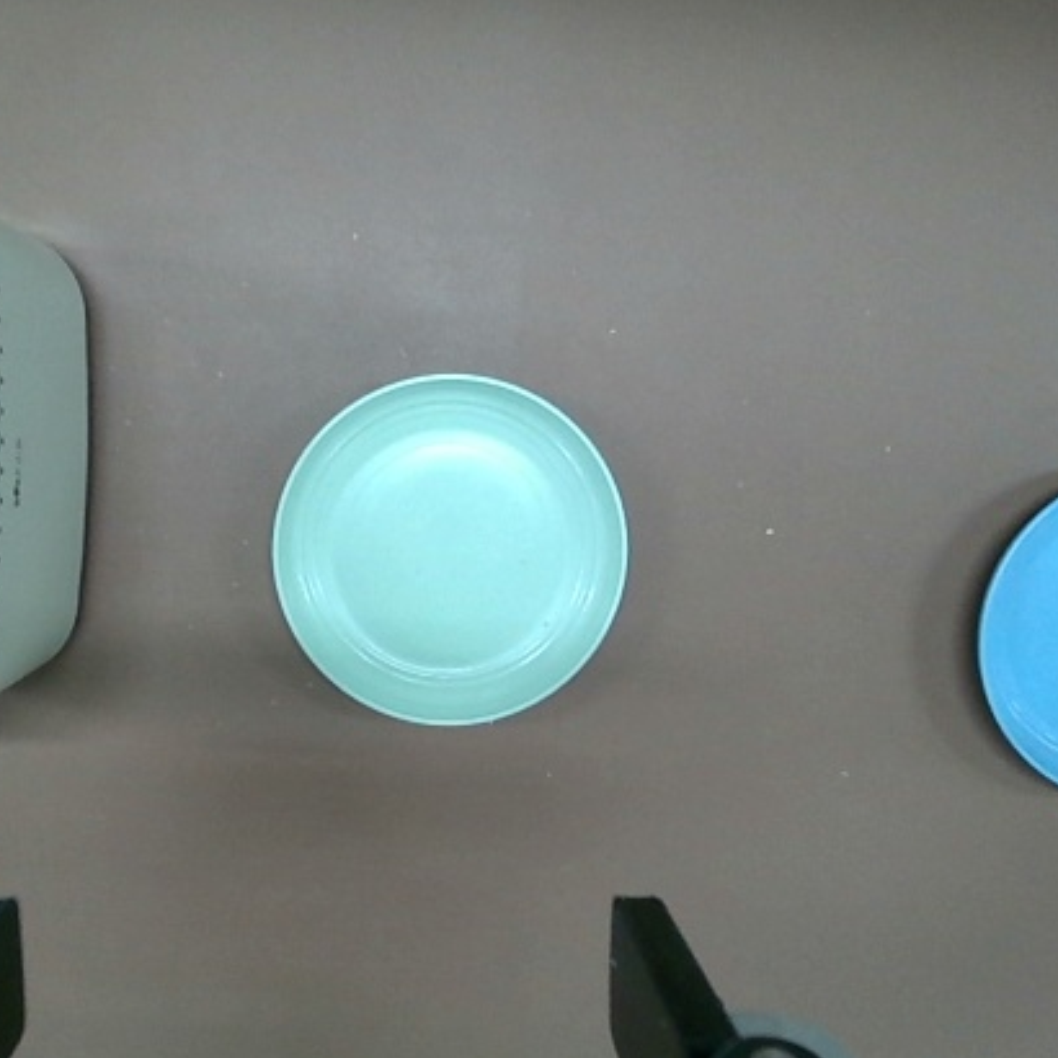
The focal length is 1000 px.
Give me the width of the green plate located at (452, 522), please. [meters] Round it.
~0.20 m

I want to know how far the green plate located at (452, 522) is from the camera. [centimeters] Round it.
~58 cm

